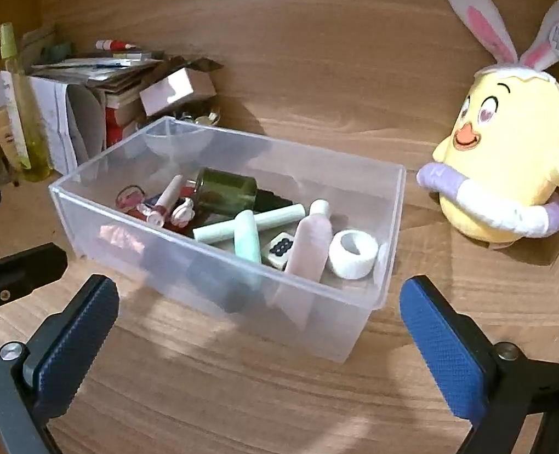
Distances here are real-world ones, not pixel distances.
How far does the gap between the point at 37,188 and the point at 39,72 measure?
16.0 centimetres

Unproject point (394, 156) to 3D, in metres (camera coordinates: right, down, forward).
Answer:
(0.151, -0.088, 0.414)

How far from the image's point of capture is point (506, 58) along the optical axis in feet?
0.85

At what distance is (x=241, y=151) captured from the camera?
12.87 inches

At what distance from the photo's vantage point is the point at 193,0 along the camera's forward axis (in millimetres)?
352

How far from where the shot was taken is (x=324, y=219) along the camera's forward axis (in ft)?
0.99

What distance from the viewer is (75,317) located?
3.19 inches

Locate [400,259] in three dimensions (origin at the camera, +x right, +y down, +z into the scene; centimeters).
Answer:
(11.0, 3.2, 29.5)

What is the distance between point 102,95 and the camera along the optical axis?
345 mm

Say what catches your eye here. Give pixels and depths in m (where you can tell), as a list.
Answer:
- white tape roll (353,254): 0.261 m
- pink tube (309,243): 0.277 m
- green glass bottle (227,191)
- clear plastic bin (208,254)

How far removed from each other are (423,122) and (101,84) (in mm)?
389

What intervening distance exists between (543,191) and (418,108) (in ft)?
0.64

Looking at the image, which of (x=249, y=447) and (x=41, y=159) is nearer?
(x=249, y=447)

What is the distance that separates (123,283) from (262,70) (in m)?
0.30

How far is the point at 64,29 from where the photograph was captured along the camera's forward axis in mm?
407

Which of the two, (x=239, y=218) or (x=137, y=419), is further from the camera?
(x=239, y=218)

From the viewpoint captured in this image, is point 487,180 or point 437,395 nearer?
point 437,395

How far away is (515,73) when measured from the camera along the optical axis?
0.754 feet
